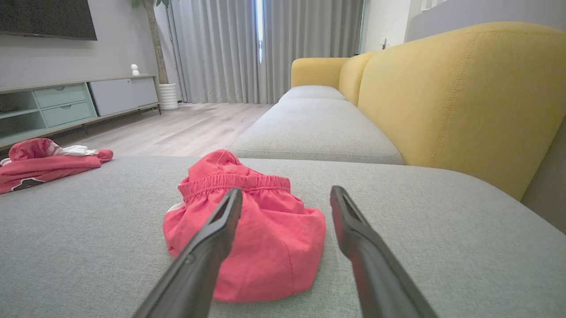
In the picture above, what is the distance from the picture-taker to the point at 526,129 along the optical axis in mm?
497

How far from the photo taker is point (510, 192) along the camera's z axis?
570 millimetres

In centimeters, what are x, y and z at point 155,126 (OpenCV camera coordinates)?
(-138.2, -54.1, 234.9)

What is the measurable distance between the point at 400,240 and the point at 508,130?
511mm

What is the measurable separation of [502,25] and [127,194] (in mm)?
848

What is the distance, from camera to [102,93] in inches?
81.14

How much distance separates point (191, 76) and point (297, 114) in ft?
11.41

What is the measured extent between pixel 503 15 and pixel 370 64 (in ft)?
2.32

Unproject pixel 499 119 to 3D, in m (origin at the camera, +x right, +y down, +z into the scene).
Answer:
(0.514, -0.135, 0.498)

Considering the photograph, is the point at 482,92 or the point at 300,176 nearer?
the point at 300,176

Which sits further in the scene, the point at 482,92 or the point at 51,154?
the point at 482,92

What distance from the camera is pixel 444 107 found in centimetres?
53.8

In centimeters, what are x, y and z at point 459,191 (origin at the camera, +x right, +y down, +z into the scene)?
(30.5, 2.6, 37.0)

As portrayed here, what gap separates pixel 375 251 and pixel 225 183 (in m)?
0.17

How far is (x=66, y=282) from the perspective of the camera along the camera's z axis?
0.21m

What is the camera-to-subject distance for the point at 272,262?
0.18 m

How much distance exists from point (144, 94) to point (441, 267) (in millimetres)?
3204

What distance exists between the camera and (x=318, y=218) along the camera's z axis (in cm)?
22.8

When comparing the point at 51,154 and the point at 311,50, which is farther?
the point at 311,50

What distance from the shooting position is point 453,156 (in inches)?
22.06

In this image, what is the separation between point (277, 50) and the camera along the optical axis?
3394 mm

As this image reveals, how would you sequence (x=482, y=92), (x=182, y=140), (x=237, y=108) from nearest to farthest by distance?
(x=482, y=92) < (x=182, y=140) < (x=237, y=108)

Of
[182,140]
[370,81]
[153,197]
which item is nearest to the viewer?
[153,197]
